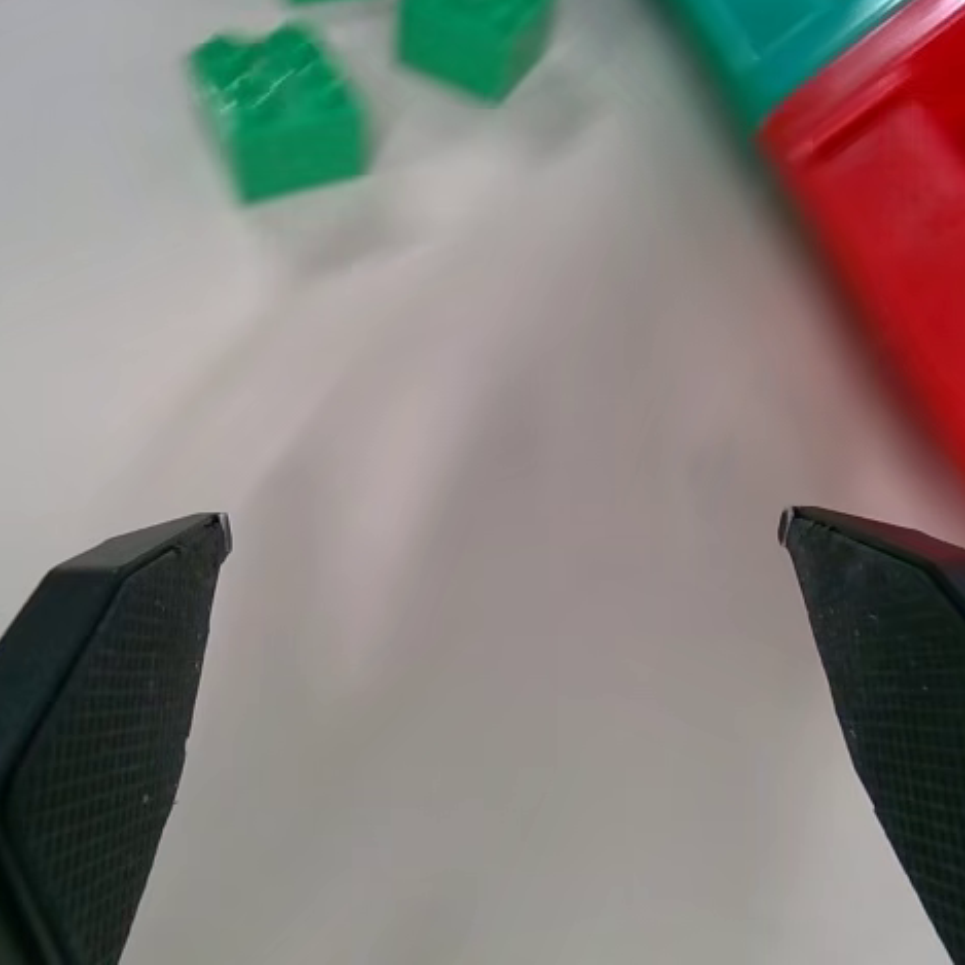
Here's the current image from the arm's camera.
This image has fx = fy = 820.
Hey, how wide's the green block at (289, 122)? ~3cm
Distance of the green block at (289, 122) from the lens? ~18cm
